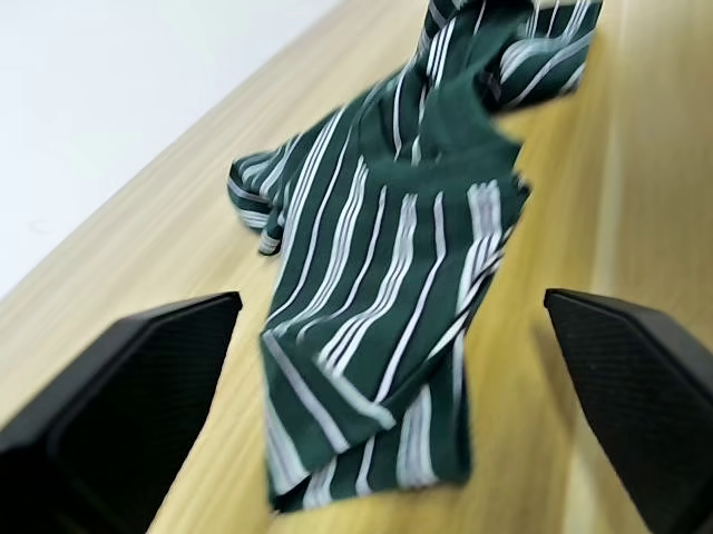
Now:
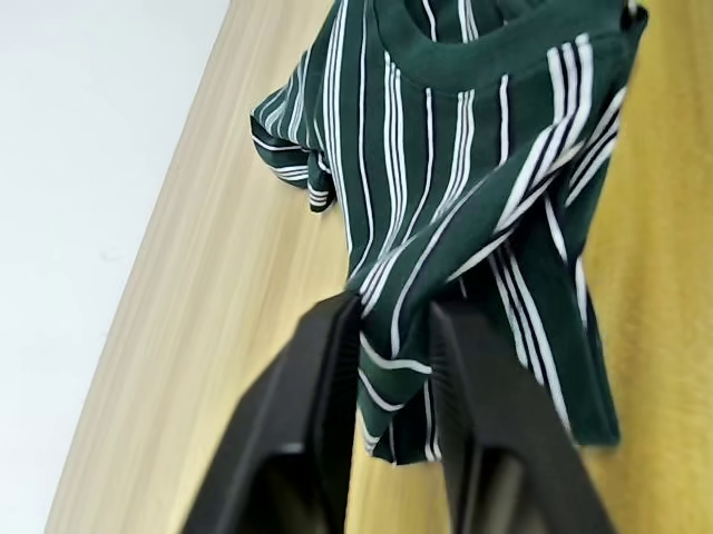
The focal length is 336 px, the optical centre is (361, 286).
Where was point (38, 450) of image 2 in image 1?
out of view
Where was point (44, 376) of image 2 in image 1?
out of view
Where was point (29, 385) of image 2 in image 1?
out of view
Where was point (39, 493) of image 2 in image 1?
out of view
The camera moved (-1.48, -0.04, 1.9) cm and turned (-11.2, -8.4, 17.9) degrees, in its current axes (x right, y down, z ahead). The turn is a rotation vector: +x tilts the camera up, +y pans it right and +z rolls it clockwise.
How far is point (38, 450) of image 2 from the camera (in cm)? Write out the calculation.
Same point in image 1: out of view, so can't triangulate
Estimated depth ≈ 51.8 cm
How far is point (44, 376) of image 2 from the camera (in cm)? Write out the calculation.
Same point in image 1: out of view, so can't triangulate
Estimated depth ≈ 52.5 cm
